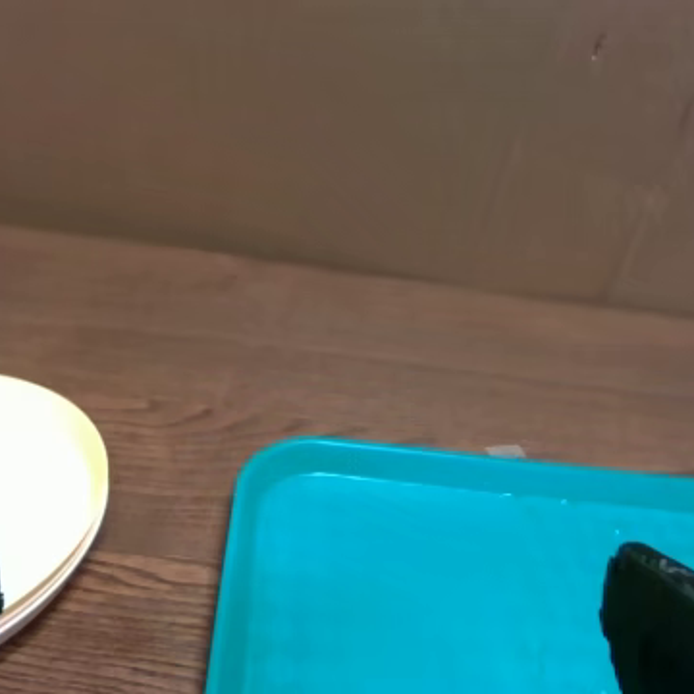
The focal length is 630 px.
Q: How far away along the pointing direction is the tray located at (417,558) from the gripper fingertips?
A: 16.8 centimeters
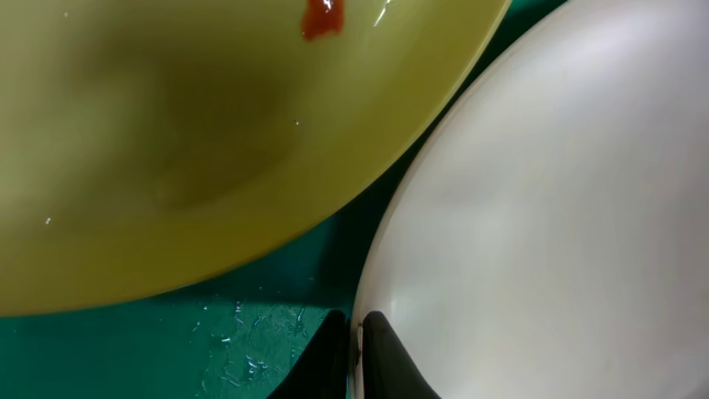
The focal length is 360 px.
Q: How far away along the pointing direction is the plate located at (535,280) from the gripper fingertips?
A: 2.5 centimeters
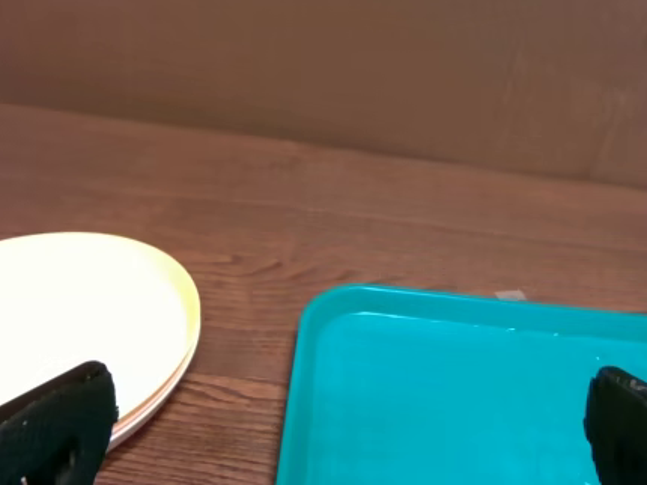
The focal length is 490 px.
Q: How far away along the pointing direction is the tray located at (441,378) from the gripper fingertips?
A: 16.8 centimeters
